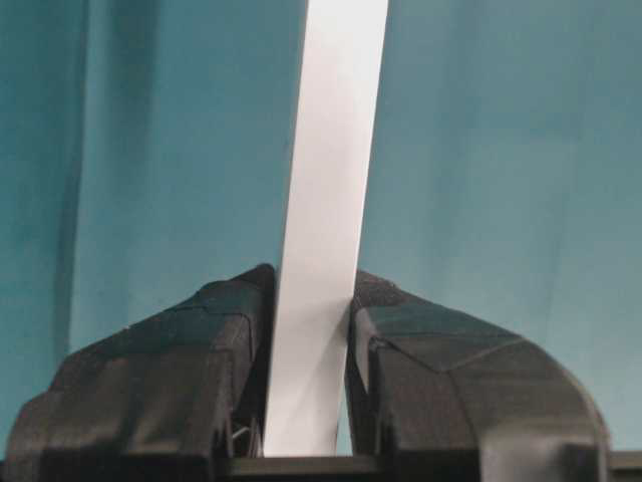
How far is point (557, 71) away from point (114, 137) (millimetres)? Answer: 295 mm.
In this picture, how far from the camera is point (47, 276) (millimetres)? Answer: 428 mm.
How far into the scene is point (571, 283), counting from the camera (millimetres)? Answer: 440 mm.
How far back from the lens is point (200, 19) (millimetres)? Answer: 410 mm.
